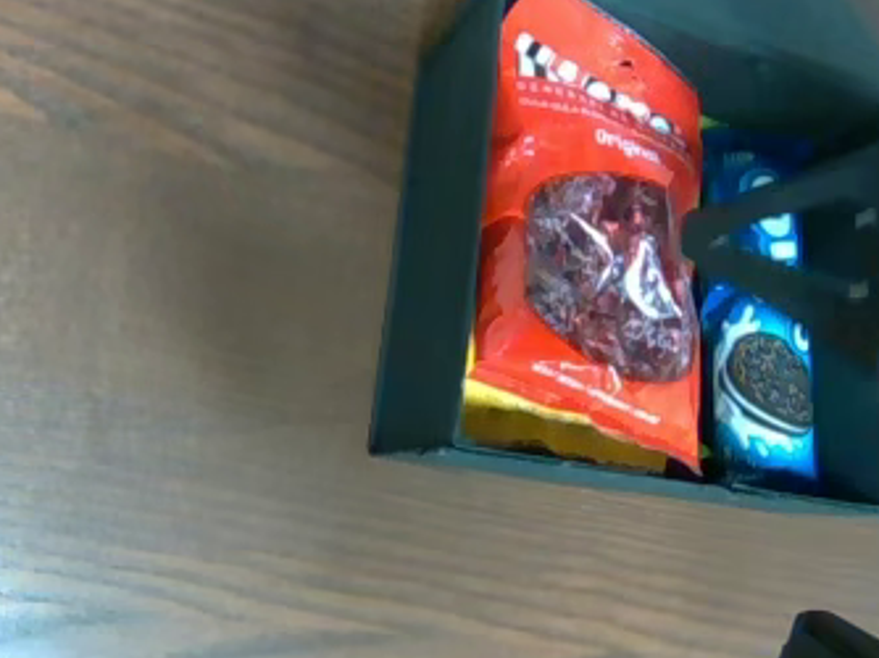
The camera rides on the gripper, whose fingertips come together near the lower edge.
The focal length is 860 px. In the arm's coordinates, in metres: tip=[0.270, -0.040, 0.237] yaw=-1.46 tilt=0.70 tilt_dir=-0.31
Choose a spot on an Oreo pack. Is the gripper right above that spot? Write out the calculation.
Oreo pack: at (753, 338)
Spot straight below the gripper: (161, 541)
Gap right in the picture ~ 0.242 m
Gap up in the picture ~ 0.088 m
Picture right, in the arm's axes = (cos(yaw), sin(yaw)) = (cos(-1.46), sin(-1.46)) = (0.111, -0.994)
Picture up, in the arm's axes = (-sin(yaw), cos(yaw)) = (0.994, 0.111)
Move = gap right * picture right + gap up * picture up = 0.242 * (0.111, -0.994) + 0.088 * (0.994, 0.111) = (0.114, -0.231) m
New position = tip + move = (0.270, -0.040) + (0.114, -0.231) = (0.384, -0.271) m
Distance to move = sqrt(0.114**2 + (-0.231)**2) = 0.258 m
Lined up (within 0.02 m)? 0.258 >= 0.02, so no
